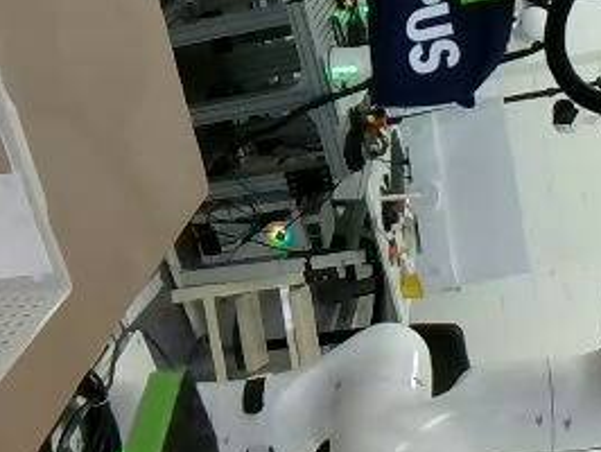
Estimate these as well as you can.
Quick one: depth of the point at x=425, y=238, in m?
2.139 m
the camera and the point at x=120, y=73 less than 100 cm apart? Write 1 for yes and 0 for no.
1
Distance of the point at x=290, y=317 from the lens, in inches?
88.3 in
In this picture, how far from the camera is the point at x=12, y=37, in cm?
66.2 cm
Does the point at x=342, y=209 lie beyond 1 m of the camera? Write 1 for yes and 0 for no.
1
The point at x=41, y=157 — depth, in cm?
69.8 cm
